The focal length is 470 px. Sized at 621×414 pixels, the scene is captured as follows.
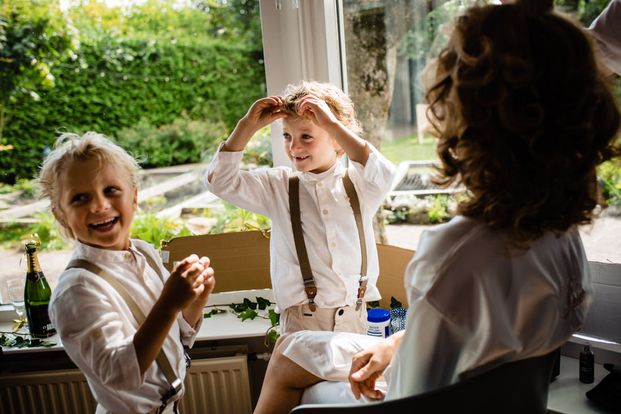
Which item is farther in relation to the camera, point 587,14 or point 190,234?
point 190,234

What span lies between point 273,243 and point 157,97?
982mm

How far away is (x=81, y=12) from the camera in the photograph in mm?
2055

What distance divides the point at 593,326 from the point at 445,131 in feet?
3.70

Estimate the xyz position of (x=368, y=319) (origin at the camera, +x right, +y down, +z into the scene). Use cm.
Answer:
(20, 39, 164)

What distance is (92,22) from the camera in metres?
2.07

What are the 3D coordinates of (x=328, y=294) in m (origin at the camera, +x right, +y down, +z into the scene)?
(0.06, 0.29, 1.53)

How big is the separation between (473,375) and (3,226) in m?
2.26

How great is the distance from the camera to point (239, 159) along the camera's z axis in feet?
5.06

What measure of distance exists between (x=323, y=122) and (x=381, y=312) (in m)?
0.70

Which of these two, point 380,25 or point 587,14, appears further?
point 380,25

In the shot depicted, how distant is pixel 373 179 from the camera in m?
1.49

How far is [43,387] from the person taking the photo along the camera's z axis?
6.02 feet

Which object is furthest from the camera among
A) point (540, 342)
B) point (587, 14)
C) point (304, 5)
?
point (304, 5)

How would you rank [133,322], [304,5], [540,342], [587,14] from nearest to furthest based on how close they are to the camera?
[540,342] → [133,322] → [587,14] → [304,5]

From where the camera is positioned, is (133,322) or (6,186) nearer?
(133,322)

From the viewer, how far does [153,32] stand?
208 centimetres

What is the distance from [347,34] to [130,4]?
957 millimetres

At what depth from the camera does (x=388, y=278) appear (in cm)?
182

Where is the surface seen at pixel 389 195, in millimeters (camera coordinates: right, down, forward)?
(344, -51, 2047)

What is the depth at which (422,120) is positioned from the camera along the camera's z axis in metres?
1.92

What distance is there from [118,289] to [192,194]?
120 cm

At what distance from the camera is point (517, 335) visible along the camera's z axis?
2.49 feet
